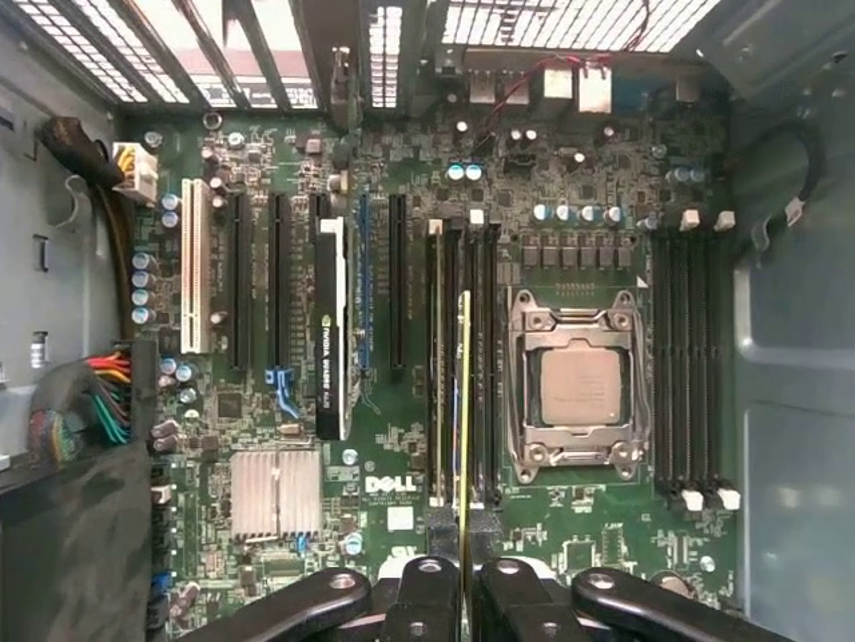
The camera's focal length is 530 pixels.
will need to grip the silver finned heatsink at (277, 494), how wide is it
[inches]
2 inches
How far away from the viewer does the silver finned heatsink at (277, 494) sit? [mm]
264 millimeters
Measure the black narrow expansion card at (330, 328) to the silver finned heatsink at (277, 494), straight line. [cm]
11 centimeters
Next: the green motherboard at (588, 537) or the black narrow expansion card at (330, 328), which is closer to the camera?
the black narrow expansion card
